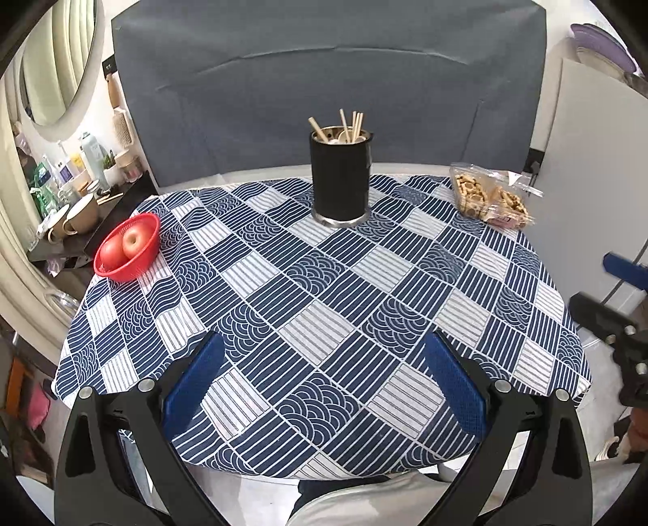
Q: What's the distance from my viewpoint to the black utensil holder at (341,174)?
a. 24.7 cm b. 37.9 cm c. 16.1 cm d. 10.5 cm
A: b
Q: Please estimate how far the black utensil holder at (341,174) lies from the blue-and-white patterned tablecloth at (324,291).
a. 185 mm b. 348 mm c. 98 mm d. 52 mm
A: a
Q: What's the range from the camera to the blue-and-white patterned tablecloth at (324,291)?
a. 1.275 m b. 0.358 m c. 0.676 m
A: b
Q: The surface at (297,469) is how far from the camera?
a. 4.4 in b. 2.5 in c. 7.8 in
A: c
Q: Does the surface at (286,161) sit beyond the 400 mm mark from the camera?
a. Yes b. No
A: a
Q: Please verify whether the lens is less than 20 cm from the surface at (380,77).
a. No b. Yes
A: a
